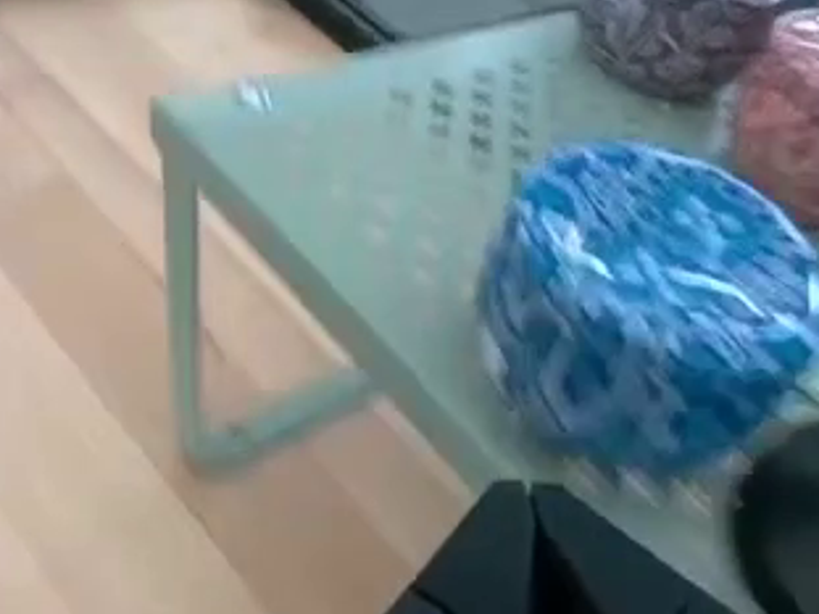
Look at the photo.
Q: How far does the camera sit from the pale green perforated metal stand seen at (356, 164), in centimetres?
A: Its depth is about 20.6cm.
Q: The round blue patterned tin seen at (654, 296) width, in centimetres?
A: 5.8cm or so.
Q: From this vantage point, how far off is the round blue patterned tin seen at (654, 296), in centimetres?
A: Roughly 14.4cm.
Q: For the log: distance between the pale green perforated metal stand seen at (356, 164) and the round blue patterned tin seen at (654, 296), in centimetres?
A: roughly 9.3cm
